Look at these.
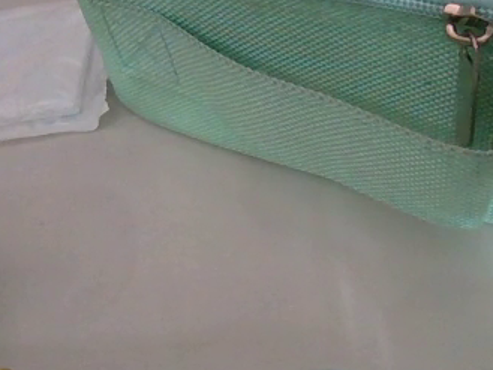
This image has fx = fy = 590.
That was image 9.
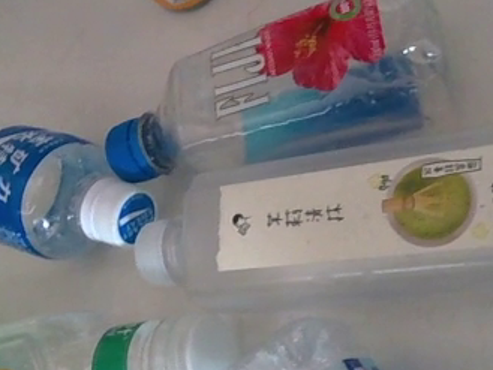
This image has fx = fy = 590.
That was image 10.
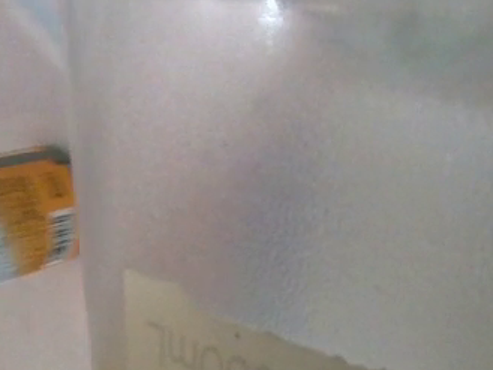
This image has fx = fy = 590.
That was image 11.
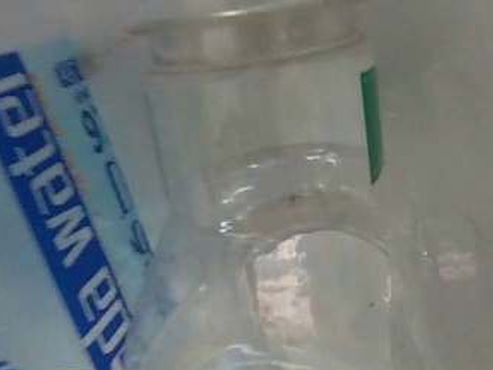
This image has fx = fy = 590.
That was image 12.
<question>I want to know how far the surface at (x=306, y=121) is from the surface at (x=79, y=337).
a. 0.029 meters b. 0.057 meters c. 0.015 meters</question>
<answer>b. 0.057 meters</answer>
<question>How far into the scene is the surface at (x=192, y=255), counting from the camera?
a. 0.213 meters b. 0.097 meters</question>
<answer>b. 0.097 meters</answer>
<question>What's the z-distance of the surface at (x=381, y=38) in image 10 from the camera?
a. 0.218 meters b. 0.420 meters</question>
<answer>a. 0.218 meters</answer>
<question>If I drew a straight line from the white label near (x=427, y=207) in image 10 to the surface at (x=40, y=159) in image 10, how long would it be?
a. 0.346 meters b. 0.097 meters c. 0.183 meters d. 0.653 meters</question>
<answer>c. 0.183 meters</answer>
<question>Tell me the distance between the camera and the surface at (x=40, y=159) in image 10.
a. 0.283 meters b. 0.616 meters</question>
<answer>a. 0.283 meters</answer>
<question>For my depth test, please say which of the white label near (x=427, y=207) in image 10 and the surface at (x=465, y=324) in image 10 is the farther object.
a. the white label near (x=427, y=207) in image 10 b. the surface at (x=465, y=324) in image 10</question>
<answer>b. the surface at (x=465, y=324) in image 10</answer>
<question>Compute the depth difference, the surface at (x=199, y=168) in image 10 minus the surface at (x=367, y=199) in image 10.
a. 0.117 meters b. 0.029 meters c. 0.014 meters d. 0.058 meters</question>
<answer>d. 0.058 meters</answer>
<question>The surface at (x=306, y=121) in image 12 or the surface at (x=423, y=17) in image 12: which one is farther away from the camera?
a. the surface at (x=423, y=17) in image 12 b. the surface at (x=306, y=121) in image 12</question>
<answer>a. the surface at (x=423, y=17) in image 12</answer>
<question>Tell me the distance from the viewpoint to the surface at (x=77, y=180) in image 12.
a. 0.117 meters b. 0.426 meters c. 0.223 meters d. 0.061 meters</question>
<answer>a. 0.117 meters</answer>
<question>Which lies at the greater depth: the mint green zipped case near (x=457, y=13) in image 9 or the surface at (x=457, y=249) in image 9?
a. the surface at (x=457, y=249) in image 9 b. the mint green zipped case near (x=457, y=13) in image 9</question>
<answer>a. the surface at (x=457, y=249) in image 9</answer>
